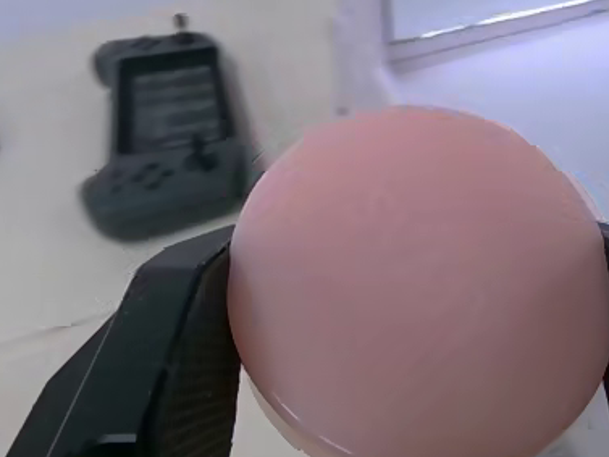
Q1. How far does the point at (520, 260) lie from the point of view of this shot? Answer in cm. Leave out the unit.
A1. 8

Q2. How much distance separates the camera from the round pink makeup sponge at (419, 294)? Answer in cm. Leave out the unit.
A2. 8

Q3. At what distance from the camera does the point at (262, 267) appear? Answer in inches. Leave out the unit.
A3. 3

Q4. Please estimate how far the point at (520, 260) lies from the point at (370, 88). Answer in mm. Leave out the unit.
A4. 173

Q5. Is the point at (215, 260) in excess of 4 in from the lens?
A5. No

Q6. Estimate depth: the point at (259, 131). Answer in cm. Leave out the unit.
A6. 41

